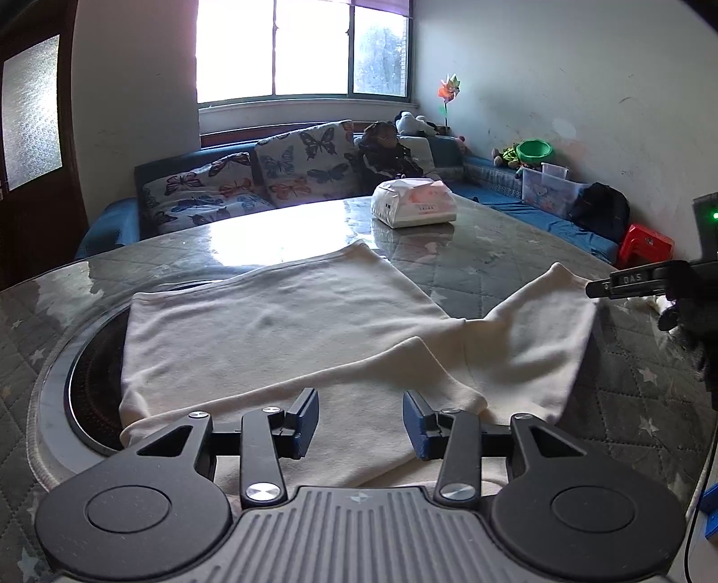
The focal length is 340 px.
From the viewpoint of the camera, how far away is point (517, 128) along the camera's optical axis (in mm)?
2023

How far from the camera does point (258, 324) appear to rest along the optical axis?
11.53 inches

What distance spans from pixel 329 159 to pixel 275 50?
1394 mm

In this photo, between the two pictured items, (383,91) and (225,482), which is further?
(383,91)

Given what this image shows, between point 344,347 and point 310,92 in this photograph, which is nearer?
point 344,347

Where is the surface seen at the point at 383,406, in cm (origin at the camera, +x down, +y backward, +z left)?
(5.6, -20.3, -1.4)

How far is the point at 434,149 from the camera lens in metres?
2.234

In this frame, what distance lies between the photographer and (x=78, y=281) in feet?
1.211

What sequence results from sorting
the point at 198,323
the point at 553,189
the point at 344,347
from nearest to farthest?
the point at 344,347, the point at 198,323, the point at 553,189

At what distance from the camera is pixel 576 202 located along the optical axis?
1.635m

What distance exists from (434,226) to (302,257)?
0.234 m

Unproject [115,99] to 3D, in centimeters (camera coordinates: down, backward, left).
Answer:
(-120.7, -117.7, 137.3)

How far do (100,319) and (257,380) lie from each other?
0.232 m

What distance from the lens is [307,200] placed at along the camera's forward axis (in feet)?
5.893

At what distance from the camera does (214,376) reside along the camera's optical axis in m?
0.235

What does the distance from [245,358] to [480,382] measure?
7.09 inches

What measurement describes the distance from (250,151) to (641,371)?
76.45 inches

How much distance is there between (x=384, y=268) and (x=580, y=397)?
0.238 metres

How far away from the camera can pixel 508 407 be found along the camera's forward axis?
20.0 cm

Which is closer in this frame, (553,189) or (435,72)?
(553,189)

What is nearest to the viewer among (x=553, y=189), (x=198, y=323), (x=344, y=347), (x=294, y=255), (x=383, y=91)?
(x=344, y=347)

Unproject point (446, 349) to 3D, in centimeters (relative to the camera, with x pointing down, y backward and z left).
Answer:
(2.5, -23.7, -6.2)

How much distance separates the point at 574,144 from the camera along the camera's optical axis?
168.1cm
